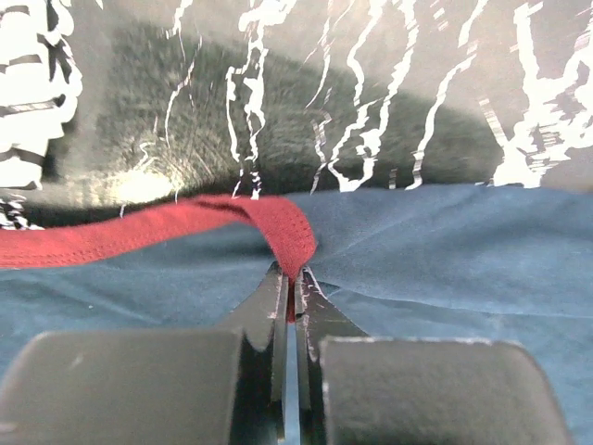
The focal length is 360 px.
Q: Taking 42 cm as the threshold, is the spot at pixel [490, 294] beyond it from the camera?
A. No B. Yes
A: A.
